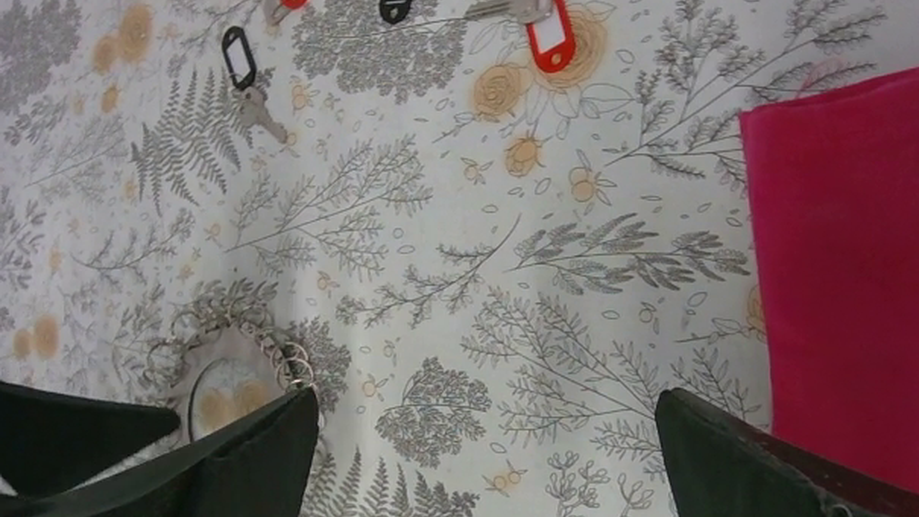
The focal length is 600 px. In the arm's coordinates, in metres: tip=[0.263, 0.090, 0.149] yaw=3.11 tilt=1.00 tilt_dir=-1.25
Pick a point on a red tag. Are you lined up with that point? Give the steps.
Red tag: pixel (552, 34)
Spot straight below the gripper: (637, 377)
Error right in the picture ≈ -0.038 m
Error up in the picture ≈ 0.169 m
Picture right, in the arm's axes = (cos(yaw), sin(yaw)) = (cos(3.11), sin(3.11)) = (-1.000, 0.032)
Picture up, in the arm's axes = (-sin(yaw), cos(yaw)) = (-0.032, -1.000)
Move = error right * picture right + error up * picture up = -0.038 * (-1.000, 0.032) + 0.169 * (-0.032, -1.000) = (0.033, -0.170) m
New position = tip + move = (0.263, 0.090) + (0.033, -0.170) = (0.296, -0.080) m
Length of the move = sqrt(0.033^2 + (-0.170)^2) = 0.173 m
Lined up (within 0.02 m)? 0.173 >= 0.02, so no
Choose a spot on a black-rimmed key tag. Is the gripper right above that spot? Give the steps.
Black-rimmed key tag: pixel (237, 53)
Spot straight below the gripper: (637, 377)
Error right in the picture ≈ -0.267 m
Error up in the picture ≈ 0.214 m
Picture right, in the arm's axes = (cos(yaw), sin(yaw)) = (cos(3.11), sin(3.11)) = (-1.000, 0.032)
Picture up, in the arm's axes = (-sin(yaw), cos(yaw)) = (-0.032, -1.000)
Move = error right * picture right + error up * picture up = -0.267 * (-1.000, 0.032) + 0.214 * (-0.032, -1.000) = (0.260, -0.223) m
New position = tip + move = (0.263, 0.090) + (0.260, -0.223) = (0.523, -0.133) m
Length of the move = sqrt(0.260^2 + (-0.223)^2) = 0.343 m
Lined up (within 0.02 m)? 0.343 >= 0.02, so no
